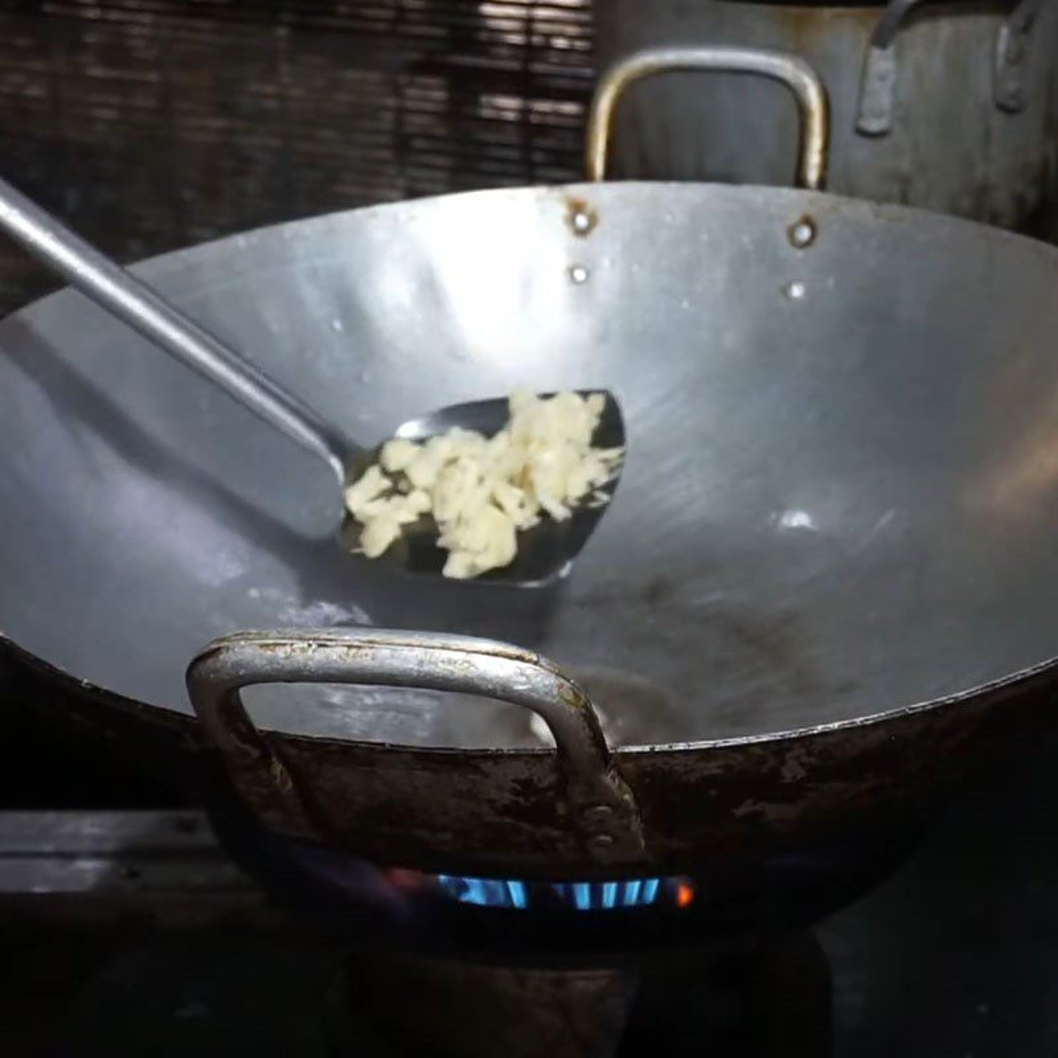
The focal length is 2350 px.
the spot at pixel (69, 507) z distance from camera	81 centimeters
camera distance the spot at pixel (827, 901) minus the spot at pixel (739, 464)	-13 centimeters
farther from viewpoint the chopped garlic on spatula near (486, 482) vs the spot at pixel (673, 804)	The chopped garlic on spatula near (486, 482)
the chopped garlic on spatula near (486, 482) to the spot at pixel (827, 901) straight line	19 centimeters
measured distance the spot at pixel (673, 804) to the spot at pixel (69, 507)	29 centimeters
